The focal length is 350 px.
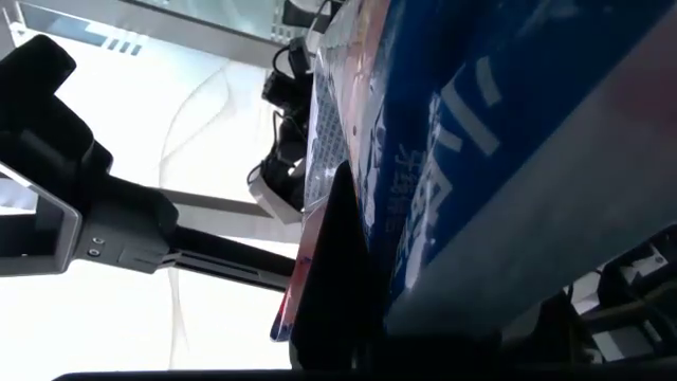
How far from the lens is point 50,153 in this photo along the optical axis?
9.37 inches

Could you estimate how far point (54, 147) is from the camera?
0.240 metres

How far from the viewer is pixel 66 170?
24.6 centimetres
